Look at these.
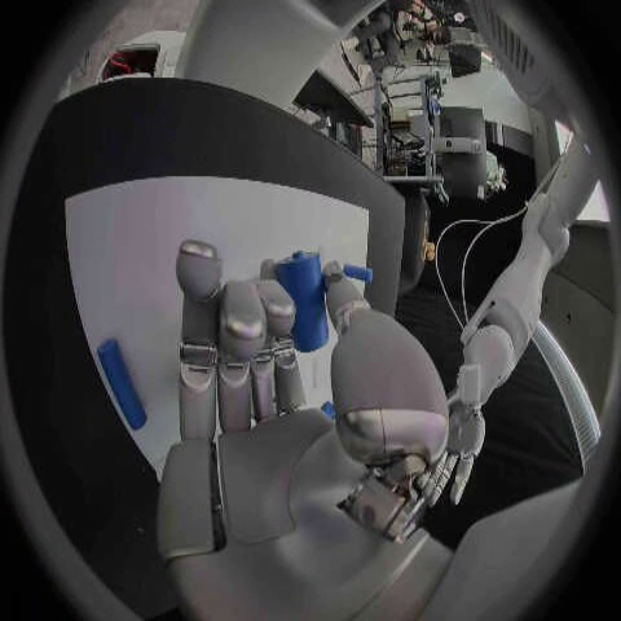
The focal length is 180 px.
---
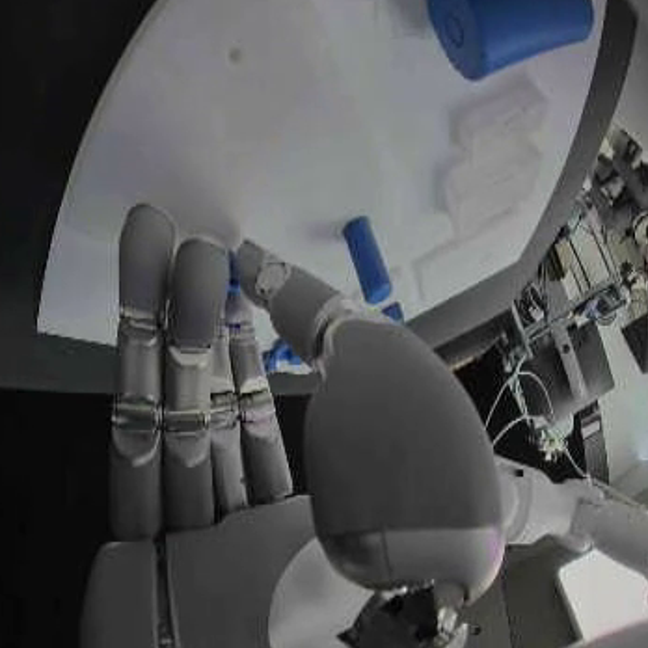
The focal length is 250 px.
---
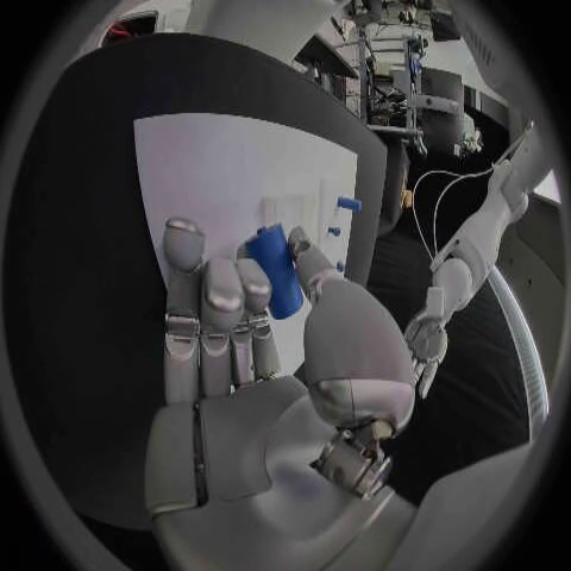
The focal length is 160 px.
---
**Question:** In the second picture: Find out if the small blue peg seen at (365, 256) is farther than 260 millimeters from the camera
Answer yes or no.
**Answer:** No

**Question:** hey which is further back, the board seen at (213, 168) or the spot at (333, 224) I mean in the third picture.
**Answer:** The spot at (333, 224)

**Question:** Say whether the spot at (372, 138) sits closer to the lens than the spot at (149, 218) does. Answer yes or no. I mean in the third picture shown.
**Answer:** No

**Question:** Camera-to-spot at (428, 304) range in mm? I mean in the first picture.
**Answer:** ~2346 millimeters

